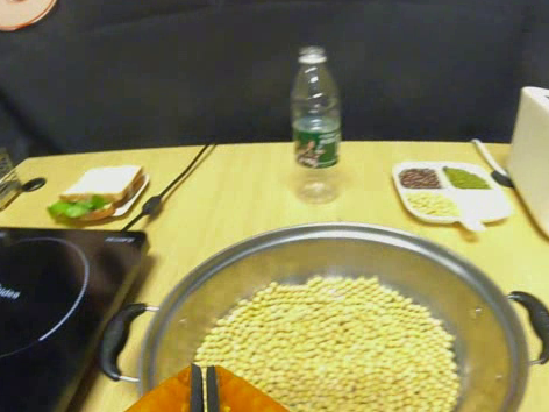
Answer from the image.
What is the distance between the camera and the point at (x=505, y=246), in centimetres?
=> 40.3 centimetres
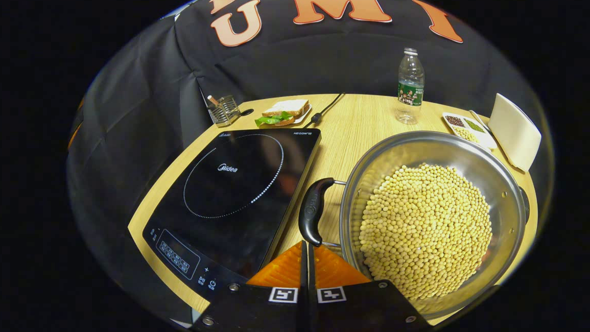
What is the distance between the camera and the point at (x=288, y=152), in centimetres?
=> 25.1 centimetres
